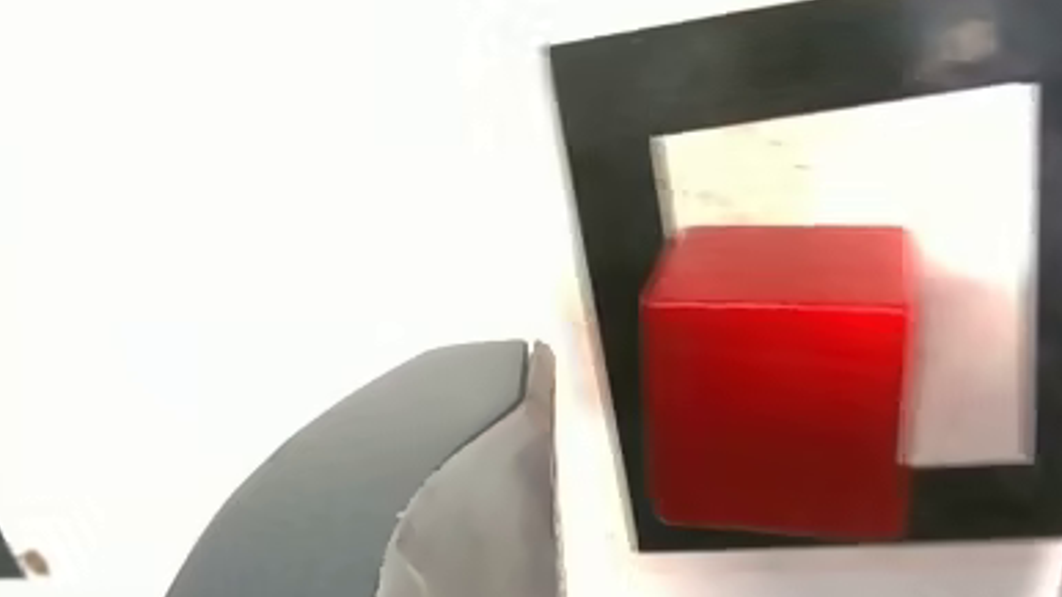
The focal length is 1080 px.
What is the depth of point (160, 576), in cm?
27.6
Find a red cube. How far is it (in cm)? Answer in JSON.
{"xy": [779, 331], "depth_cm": 15.8}
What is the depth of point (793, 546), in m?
0.225
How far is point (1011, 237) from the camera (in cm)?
18.5
